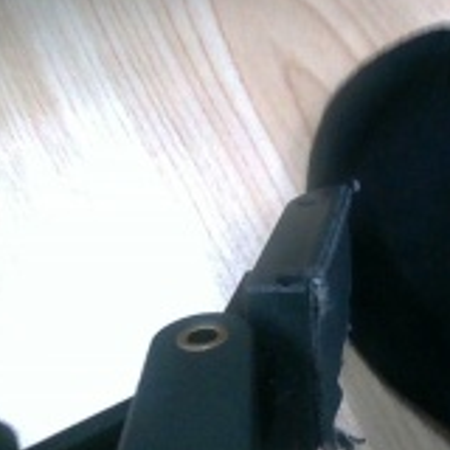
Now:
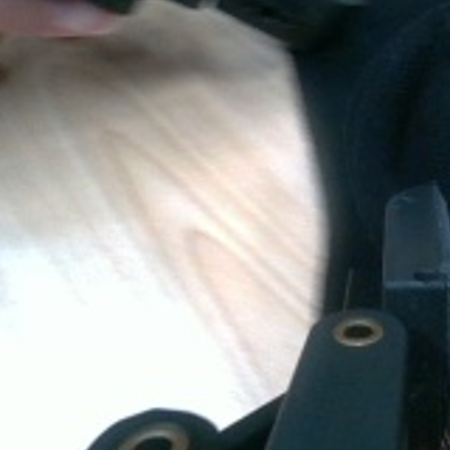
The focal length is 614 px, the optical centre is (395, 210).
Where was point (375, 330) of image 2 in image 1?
on the gripper
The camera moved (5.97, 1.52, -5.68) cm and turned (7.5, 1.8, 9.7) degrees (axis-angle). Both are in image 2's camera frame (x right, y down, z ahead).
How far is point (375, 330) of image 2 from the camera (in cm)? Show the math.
Match in image 1: it moves with the camera, so can't triangulate
Depth ≈ 7.3 cm
